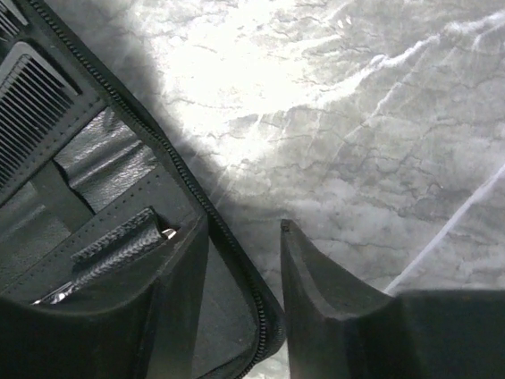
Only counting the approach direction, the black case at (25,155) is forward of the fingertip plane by 1.3 in.
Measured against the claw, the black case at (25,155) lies left.
